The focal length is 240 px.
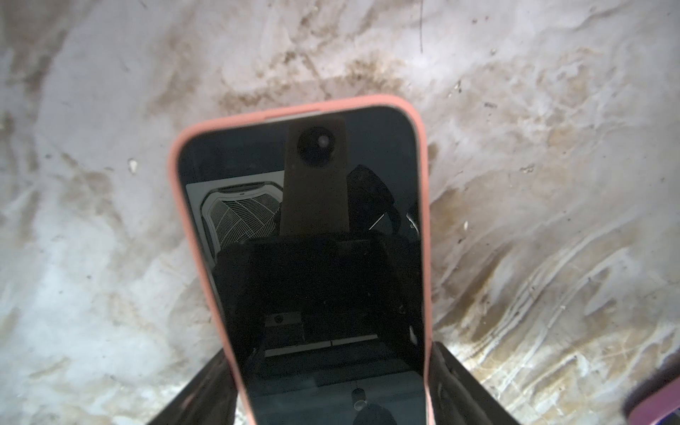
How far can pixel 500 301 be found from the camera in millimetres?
101

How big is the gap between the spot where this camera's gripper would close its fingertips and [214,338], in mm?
48

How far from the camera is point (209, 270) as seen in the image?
83mm

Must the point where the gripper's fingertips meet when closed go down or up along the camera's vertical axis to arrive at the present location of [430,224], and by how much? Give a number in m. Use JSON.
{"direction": "up", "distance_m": 0.051}

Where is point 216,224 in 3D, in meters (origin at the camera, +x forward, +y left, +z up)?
(0.079, 0.039, 0.000)

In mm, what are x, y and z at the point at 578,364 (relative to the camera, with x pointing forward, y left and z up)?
(114, -117, -63)

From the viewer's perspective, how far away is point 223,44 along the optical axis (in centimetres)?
6.9

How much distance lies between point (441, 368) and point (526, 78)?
94 millimetres

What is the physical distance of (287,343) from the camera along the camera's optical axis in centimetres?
8.8

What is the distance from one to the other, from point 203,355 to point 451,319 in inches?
4.07

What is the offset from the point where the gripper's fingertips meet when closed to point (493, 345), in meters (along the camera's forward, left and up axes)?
(0.013, -0.072, 0.000)

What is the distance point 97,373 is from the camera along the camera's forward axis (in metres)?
0.095

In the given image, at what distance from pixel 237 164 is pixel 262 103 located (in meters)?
0.020

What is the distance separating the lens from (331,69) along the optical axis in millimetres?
73

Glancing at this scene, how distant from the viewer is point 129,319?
90 millimetres

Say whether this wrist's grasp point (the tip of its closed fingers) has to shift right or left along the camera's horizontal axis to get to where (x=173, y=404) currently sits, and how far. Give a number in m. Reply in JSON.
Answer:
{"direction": "left", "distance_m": 0.044}

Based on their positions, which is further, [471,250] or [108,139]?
[471,250]

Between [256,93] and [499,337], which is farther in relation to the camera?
[499,337]

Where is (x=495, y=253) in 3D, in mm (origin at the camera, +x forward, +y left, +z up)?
(95, -64, -11)

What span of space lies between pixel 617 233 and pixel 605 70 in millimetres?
60

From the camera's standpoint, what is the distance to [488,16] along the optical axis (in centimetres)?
7.3

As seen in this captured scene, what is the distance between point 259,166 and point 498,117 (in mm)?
81

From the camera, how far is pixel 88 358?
93mm

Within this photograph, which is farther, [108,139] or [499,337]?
[499,337]

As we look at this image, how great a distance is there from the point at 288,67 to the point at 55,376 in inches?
5.53
